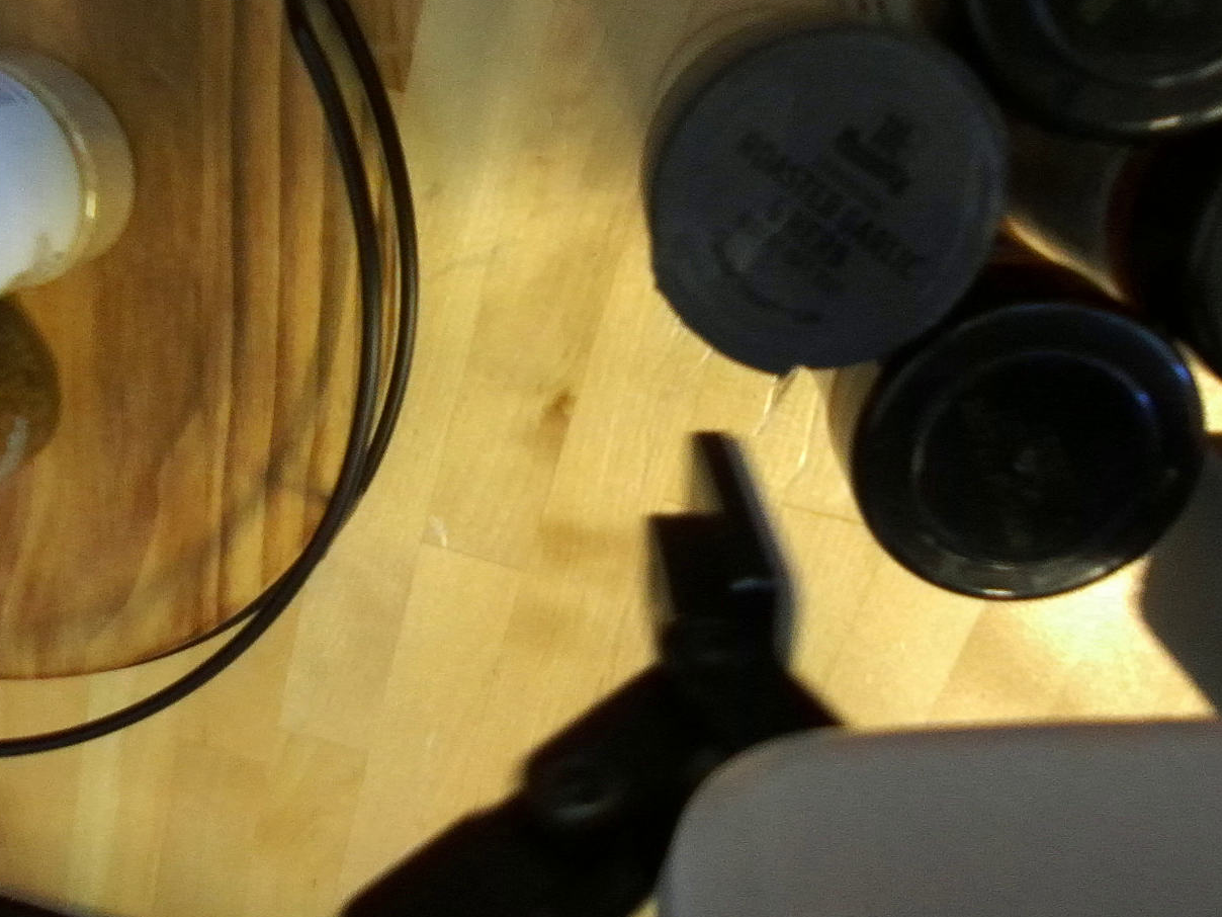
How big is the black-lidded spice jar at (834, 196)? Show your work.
Actual size ≈ 4.1 cm
Opposite edges: (649, 217), (1003, 177)
Size in pixels = sqrt((1003 - 649)^2 + (217 - 177)^2) = 356 px
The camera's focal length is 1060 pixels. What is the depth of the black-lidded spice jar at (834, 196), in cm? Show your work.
Depth = focal length * actual size / size in pixels = 1060 * 4.1 / 356 = 12.2 cm
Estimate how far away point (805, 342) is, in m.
0.133
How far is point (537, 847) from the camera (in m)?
0.096
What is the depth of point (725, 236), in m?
0.129
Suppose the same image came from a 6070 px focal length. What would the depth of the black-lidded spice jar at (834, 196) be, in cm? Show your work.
Depth = focal length * actual size / size in pixels = 6070 * 4.1 / 356 = 69.9 cm
